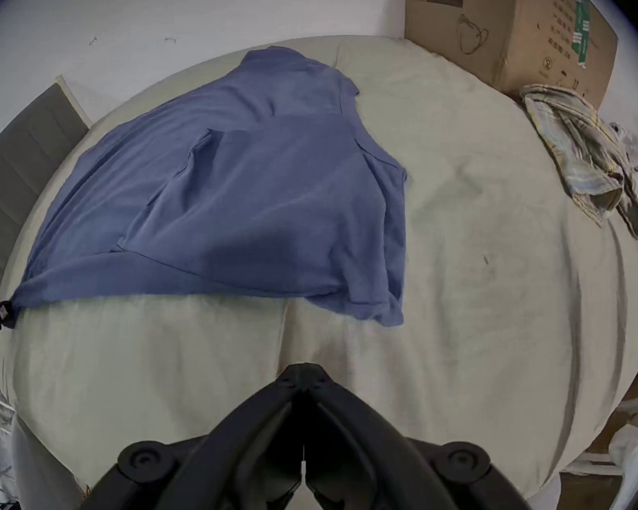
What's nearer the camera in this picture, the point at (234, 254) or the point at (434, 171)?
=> The point at (234, 254) is nearer.
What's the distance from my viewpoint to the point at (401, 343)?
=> Looks like 116 mm.
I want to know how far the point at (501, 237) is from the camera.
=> It's 145 mm away.
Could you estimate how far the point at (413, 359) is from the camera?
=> Estimated at 112 mm.
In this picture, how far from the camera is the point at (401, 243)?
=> The point at (401, 243) sits about 147 mm away.
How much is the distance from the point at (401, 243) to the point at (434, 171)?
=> About 90 mm.
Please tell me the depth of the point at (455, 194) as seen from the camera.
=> The camera is 168 mm from the point at (455, 194).
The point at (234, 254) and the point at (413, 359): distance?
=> About 132 mm, straight-line.
